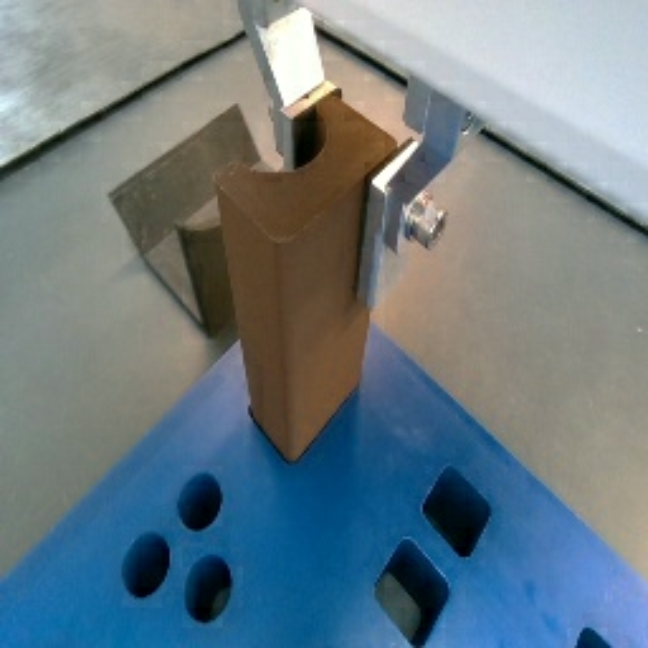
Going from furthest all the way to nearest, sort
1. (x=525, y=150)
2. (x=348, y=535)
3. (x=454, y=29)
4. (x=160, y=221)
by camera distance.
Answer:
(x=525, y=150) > (x=160, y=221) > (x=348, y=535) > (x=454, y=29)

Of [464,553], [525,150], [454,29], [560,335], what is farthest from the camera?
[525,150]

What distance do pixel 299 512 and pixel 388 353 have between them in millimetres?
77

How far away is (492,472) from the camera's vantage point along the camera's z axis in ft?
0.584

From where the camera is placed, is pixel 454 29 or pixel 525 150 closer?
pixel 454 29

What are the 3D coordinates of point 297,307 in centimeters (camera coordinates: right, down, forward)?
(-0.6, -0.4, 12.0)

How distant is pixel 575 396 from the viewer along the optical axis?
25.2cm

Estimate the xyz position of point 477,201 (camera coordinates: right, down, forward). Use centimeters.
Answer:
(13.7, -8.0, 33.6)

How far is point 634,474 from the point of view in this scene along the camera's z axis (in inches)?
9.01

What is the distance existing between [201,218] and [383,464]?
0.704 feet

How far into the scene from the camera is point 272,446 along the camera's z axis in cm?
18.0

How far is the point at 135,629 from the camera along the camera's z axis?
0.147 metres

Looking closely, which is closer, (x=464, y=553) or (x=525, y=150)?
(x=464, y=553)

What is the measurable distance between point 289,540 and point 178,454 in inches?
2.30

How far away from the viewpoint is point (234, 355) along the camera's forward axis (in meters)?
0.206

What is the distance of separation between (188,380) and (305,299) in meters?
0.158

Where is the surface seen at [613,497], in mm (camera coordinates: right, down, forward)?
(169, 73, 223)

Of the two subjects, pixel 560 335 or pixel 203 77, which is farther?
pixel 203 77

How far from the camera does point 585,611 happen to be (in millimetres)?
152

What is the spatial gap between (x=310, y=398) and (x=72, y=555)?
0.107m

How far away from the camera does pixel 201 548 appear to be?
0.527ft

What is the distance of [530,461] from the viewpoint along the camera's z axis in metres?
0.232

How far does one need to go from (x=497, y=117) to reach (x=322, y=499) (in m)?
0.133
